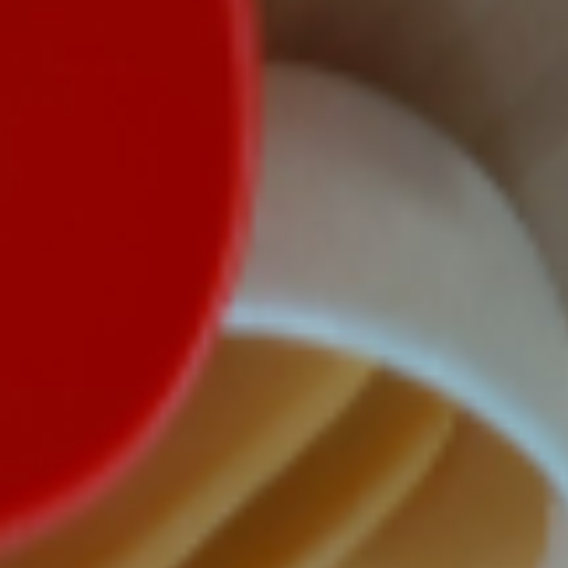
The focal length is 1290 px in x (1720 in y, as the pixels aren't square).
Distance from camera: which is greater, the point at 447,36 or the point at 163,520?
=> the point at 447,36
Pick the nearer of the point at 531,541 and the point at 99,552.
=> the point at 99,552
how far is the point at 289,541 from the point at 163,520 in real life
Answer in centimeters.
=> 2.3 cm
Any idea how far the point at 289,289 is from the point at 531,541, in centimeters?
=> 7.3 cm
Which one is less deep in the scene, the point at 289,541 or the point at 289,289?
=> the point at 289,289
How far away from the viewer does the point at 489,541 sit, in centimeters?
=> 19.1 cm
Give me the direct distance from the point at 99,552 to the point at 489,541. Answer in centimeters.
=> 6.2 cm
